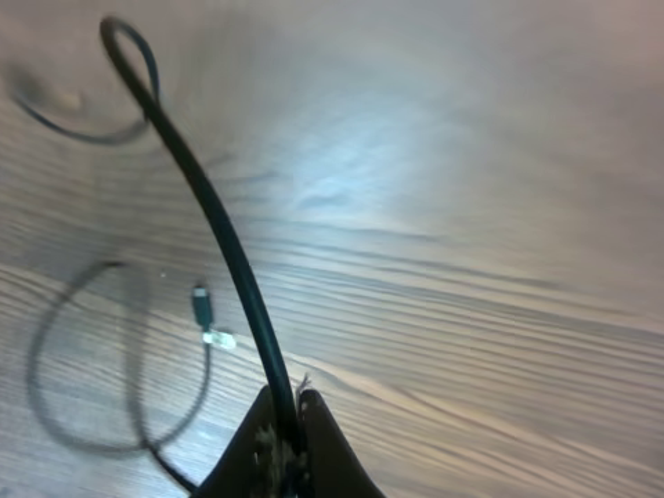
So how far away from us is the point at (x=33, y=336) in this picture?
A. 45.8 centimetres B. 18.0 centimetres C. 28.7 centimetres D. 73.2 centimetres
C

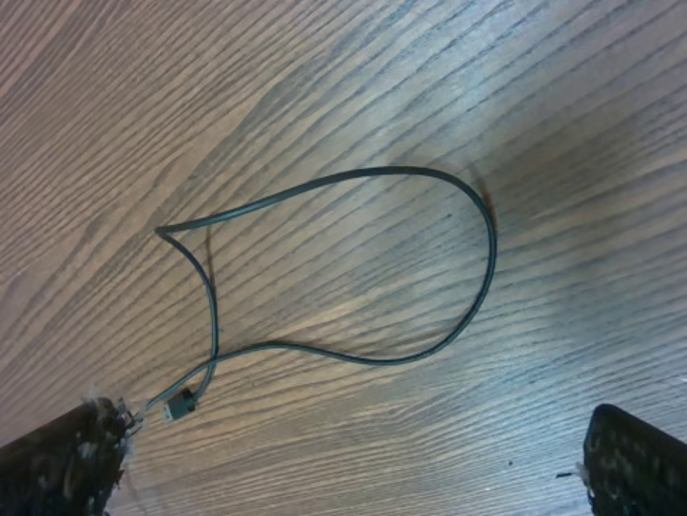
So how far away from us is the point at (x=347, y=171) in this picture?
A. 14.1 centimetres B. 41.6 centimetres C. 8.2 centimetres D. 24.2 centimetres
D

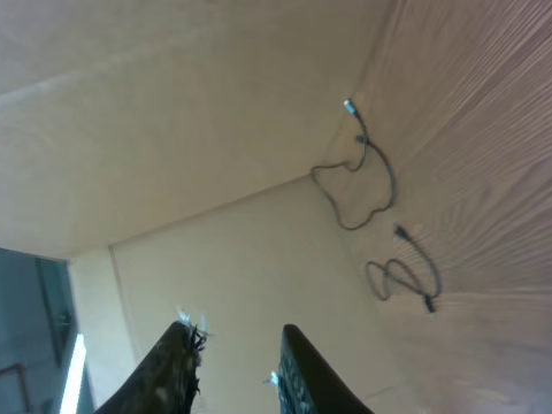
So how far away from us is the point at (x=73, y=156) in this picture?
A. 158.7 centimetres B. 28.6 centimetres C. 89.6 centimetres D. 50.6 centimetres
D

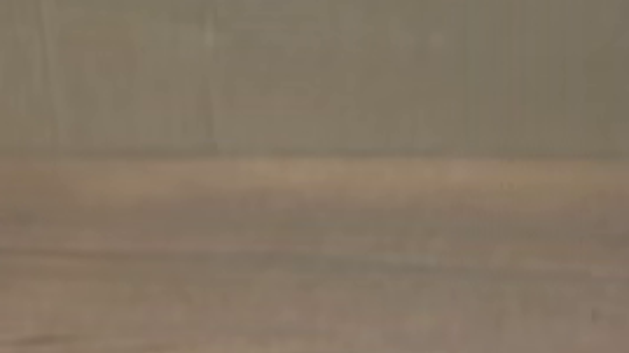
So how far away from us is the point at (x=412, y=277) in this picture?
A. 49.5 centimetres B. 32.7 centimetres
A

